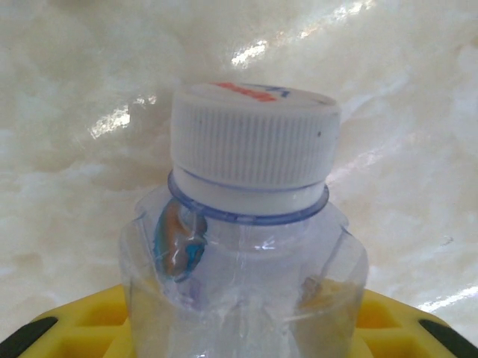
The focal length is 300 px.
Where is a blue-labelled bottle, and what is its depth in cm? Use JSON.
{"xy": [244, 266], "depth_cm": 14.0}
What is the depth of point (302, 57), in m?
0.112
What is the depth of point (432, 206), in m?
0.149
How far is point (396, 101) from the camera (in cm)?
12.4
